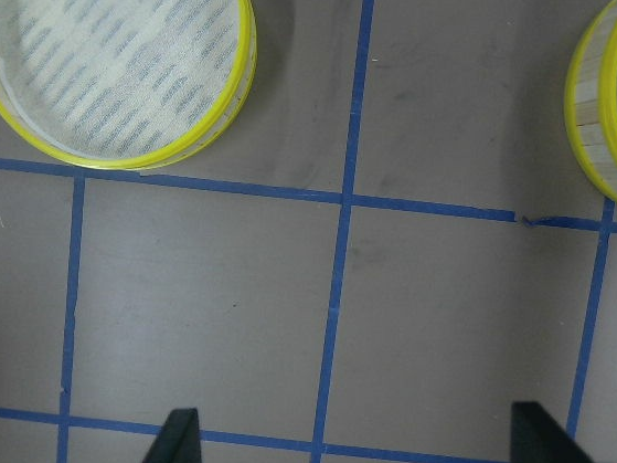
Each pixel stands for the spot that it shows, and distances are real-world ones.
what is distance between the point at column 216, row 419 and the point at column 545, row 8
~18.8 in
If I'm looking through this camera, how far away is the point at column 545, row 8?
~17.1 in
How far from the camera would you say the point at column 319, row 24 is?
~17.4 in
